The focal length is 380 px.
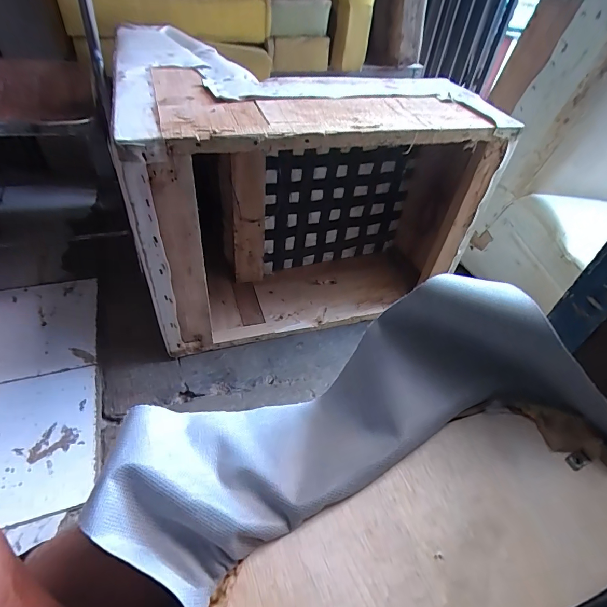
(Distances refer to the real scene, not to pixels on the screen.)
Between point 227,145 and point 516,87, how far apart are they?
2.958 ft

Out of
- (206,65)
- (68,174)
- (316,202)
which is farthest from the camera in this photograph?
(68,174)

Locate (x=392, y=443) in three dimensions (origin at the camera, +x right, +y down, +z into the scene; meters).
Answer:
(0.076, 0.119, 0.319)

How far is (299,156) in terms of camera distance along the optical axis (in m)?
0.865

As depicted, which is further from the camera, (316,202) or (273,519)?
(316,202)

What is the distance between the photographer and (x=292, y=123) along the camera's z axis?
630mm

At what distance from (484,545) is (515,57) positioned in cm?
117.1

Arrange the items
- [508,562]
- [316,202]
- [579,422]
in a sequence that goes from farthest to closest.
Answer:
[316,202]
[579,422]
[508,562]

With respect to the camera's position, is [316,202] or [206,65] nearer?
[206,65]

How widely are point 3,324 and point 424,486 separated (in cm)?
98.0

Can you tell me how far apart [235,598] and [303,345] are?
657 millimetres

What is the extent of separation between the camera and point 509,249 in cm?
103.0

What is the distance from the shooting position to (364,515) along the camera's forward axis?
0.994 ft

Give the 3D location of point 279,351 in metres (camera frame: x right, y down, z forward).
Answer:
(-0.057, 0.117, 0.911)

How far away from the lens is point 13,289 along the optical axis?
0.924m

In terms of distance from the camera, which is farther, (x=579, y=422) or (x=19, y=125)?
(x=19, y=125)

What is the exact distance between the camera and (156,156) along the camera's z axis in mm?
540

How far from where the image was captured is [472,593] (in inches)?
10.38

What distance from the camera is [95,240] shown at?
944 mm

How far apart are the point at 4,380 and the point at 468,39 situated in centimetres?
243.5

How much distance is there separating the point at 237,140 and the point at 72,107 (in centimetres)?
40.0

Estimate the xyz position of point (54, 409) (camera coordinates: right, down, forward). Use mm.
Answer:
(-491, 208, 739)

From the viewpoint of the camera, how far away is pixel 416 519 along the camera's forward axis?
296 millimetres
